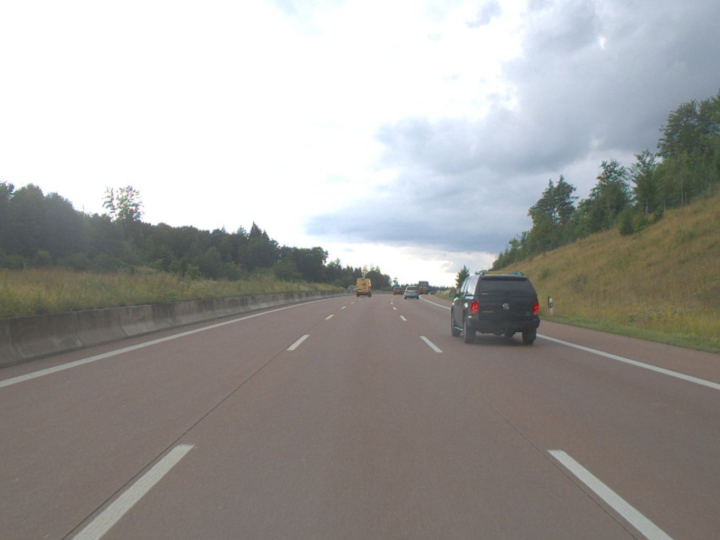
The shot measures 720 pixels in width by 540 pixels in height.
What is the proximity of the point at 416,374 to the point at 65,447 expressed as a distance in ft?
24.6

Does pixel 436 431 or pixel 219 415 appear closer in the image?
pixel 436 431

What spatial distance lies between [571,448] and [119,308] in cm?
1709

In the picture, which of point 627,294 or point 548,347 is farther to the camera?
point 627,294

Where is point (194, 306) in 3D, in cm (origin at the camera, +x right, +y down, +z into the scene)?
(-632, 133, 3258)

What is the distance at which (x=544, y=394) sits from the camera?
12.1 metres

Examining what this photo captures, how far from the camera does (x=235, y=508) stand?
5745mm

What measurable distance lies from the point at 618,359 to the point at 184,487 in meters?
13.4

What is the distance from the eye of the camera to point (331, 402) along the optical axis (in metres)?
11.0

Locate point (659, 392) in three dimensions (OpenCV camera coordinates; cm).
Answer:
(435, 170, 1229)

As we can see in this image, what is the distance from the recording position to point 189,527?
528cm

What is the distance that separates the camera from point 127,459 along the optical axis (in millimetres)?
7319

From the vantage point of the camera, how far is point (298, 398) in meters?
11.3

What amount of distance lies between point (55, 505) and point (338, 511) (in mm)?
1933

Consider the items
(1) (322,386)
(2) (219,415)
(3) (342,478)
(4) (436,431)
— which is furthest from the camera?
(1) (322,386)

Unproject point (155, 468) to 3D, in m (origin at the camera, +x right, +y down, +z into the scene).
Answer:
(-1.67, 1.54, 6.94)

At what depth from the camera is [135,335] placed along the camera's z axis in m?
23.5

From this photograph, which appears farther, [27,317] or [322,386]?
[27,317]

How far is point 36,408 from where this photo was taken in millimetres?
10266

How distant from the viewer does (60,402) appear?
10733 millimetres

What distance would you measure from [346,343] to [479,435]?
13.2 meters

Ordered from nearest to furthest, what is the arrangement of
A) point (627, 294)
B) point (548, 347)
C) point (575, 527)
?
point (575, 527), point (548, 347), point (627, 294)

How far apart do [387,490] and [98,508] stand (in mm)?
2045
